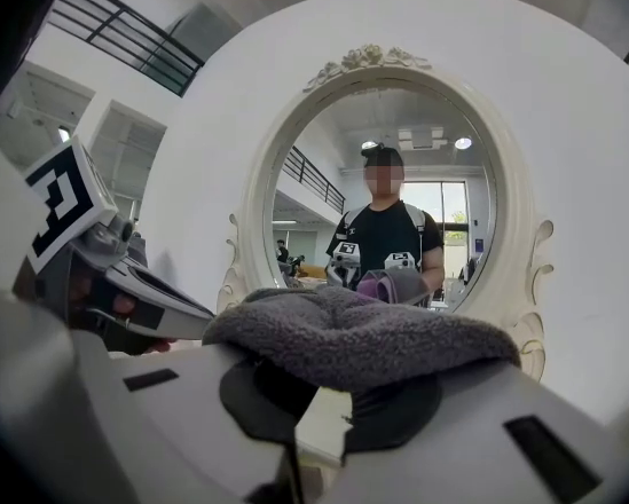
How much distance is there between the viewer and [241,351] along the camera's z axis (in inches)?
2.95

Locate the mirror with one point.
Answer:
[387,211]

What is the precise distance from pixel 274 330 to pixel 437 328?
7.0cm

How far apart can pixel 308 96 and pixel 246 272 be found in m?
0.438

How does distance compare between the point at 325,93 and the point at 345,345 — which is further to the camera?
the point at 325,93

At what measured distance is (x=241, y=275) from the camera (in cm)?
37.4

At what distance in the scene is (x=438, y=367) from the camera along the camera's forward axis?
0.054 m

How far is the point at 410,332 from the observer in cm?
6.3

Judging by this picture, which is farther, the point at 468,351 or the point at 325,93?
the point at 325,93

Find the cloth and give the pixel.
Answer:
(364,336)

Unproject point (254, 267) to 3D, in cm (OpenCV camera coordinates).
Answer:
(-12.2, 3.2, 35.0)

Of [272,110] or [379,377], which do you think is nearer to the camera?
[379,377]

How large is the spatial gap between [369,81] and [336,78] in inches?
3.25

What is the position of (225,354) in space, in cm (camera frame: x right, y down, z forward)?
(-4.0, 4.5, 6.8)

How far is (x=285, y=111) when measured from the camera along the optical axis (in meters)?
0.355

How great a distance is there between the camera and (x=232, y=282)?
401 millimetres

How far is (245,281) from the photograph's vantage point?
1.192 feet

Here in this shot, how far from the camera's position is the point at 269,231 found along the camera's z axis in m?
0.407

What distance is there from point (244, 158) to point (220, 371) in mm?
486
